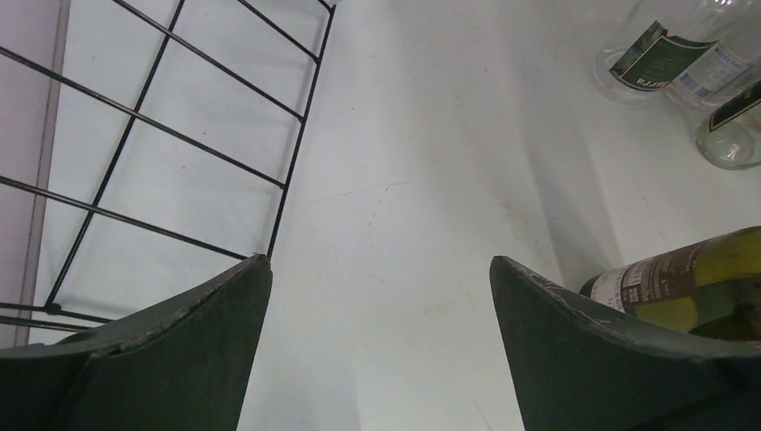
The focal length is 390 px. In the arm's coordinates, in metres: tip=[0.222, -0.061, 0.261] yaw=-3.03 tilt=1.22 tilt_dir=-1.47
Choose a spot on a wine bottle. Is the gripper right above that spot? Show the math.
Wine bottle: at (688, 289)
Where the gripper would land: (368, 318)
Gap right in the picture ≈ 0.221 m
Gap up in the picture ≈ 0.007 m
Picture right, in the arm's axes = (cos(yaw), sin(yaw)) = (cos(-3.03), sin(-3.03)) = (-0.994, -0.111)
Picture up, in the arm's axes = (-sin(yaw), cos(yaw)) = (0.111, -0.994)
Move = gap right × picture right + gap up × picture up = 0.221 × (-0.994, -0.111) + 0.007 × (0.111, -0.994) = (-0.219, -0.031) m
Target = tip + move = (0.222, -0.061) + (-0.219, -0.031) = (0.003, -0.092) m
Distance to move = √((-0.219)² + (-0.031)²) = 0.221 m
Lined up (within 0.02 m)? 0.221 ≥ 0.02, so no
